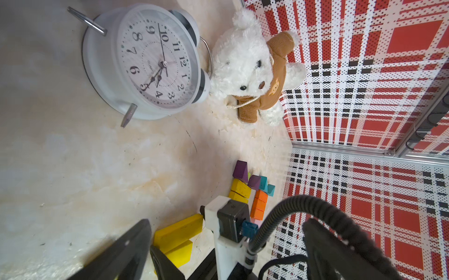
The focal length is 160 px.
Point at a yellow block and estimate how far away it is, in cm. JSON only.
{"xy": [170, 236], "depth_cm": 23.9}
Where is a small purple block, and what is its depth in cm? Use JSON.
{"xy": [240, 170], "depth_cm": 39.4}
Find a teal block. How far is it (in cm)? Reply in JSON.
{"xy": [270, 191], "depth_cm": 58.1}
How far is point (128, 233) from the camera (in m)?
0.080
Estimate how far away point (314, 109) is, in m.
0.684
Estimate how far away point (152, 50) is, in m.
0.164
